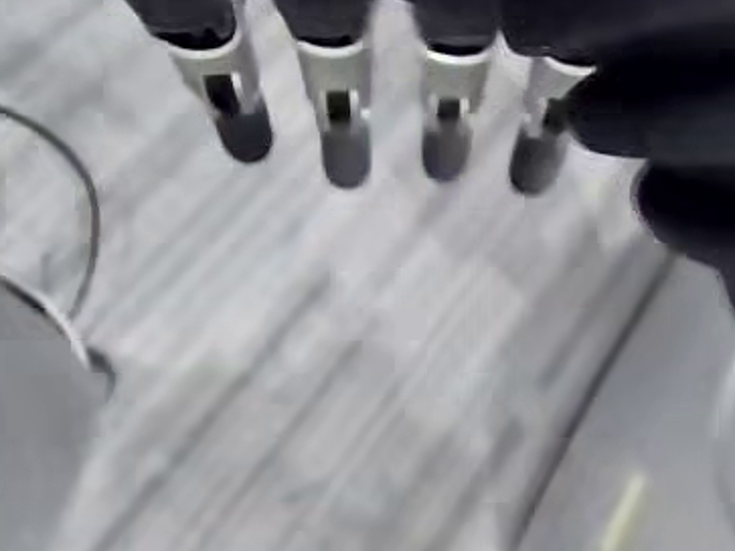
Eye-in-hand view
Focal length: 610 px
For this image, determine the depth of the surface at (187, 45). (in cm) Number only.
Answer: 12.3
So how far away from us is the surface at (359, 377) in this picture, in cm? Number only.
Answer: 66.5
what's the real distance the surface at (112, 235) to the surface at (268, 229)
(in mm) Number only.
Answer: 145
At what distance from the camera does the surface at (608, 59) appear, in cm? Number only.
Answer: 6.8
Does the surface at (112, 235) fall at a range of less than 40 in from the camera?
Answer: yes
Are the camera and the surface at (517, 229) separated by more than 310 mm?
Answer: yes
